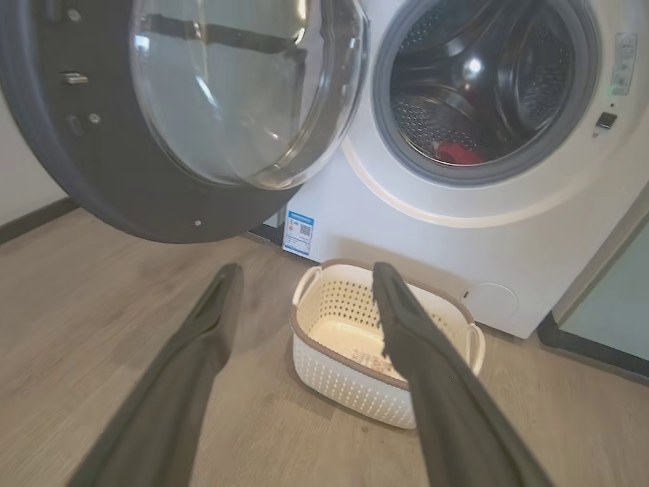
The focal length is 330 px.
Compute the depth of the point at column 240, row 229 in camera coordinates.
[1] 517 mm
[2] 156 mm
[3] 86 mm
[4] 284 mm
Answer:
[1] 517 mm
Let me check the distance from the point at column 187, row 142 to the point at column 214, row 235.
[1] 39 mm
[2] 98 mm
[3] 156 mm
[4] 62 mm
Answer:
[3] 156 mm
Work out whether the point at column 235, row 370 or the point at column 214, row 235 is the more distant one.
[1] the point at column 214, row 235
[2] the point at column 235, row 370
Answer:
[2] the point at column 235, row 370
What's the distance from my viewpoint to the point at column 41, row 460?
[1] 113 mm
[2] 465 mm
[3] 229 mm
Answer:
[2] 465 mm
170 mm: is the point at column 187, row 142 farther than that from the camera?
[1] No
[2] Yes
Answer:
[2] Yes
